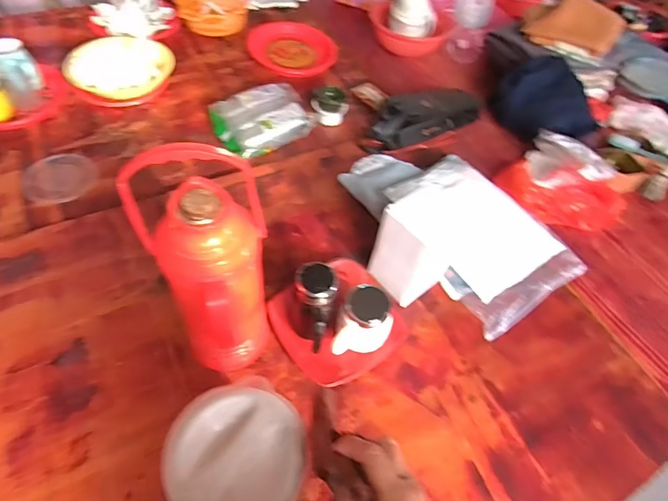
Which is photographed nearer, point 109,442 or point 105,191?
point 109,442

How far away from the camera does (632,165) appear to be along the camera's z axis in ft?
3.58

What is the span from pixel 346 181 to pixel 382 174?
95 mm

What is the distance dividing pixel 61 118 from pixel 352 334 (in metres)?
0.92

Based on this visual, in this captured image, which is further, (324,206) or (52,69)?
(52,69)

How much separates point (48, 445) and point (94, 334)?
18.1 cm

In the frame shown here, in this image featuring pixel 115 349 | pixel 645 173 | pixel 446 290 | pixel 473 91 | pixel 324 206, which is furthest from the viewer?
pixel 473 91

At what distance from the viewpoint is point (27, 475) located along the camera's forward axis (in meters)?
0.62

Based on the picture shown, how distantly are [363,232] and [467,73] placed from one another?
819mm

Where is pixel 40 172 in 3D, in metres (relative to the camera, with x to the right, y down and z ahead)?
(-0.654, -0.174, 0.953)

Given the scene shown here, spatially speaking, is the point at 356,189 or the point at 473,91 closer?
the point at 356,189

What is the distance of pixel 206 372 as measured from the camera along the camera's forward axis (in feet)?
2.38

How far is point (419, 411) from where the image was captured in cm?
71.4

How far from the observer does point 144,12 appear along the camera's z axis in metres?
1.29

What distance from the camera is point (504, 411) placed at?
2.415 ft

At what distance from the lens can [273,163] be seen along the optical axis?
1.02 meters

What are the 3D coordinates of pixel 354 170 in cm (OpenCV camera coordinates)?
(5.0, -19.5, 103.2)

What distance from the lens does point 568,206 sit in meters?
1.02

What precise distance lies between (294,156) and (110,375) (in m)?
0.62

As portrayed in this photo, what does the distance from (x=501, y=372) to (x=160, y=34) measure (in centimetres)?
132.6

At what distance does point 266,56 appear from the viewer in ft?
4.11

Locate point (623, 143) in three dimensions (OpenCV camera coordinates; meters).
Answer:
(0.756, -0.279, 1.116)

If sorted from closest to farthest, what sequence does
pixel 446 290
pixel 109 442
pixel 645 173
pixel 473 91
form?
pixel 109 442
pixel 446 290
pixel 645 173
pixel 473 91
